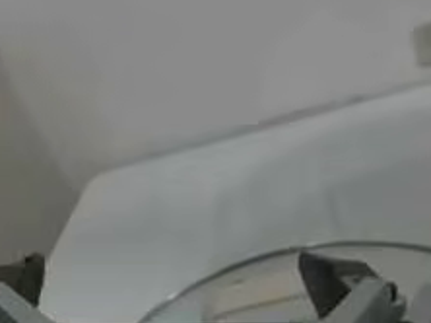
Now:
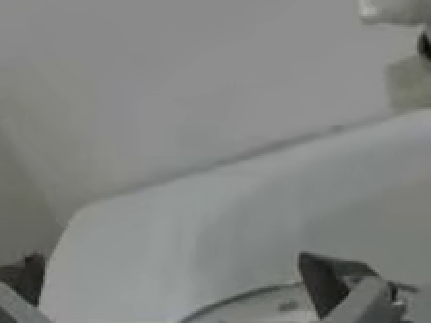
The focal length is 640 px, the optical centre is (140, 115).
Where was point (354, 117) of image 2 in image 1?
[374, 88]
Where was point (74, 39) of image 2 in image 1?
[93, 6]
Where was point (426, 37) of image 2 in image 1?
out of view
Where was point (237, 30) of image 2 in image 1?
out of view
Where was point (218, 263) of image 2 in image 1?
[235, 227]
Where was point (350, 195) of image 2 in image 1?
[369, 162]
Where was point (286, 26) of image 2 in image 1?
out of view
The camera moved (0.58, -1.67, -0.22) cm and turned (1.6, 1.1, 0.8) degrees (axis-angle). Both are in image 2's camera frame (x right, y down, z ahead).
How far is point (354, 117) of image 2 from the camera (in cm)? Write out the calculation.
In image 1: (374, 88)
Lens distortion: small
With the camera's turn undone = (374, 88) rotated by (-1.6, -1.1, -0.8) degrees = (360, 103)
Shift in y = 103 - 117 = -14 px
Pixels from centre = 103 - 115 = -12 px
Depth = (focal length * move down - pixels from centre * move ahead) / shift = (640 * (-1.67) - (-12) * (-0.22)) / (-14) = (-1068.8 - 2.64) / (-14) = -1071.44 / (-14) = 76.5 cm
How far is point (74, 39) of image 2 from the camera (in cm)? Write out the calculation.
In image 1: (93, 6)
Lens distortion: small
With the camera's turn undone = (93, 6) rotated by (-1.6, -1.1, -0.8) degrees = (79, 25)
Shift in y = 25 - 39 = -14 px
Pixels from centre = 25 - 115 = -90 px
Depth = (focal length * move down - pixels from centre * move ahead) / shift = (640 * (-1.67) - (-90) * (-0.22)) / (-14) = (-1068.8 - 19.8) / (-14) = -1088.6 / (-14) = 77.8 cm
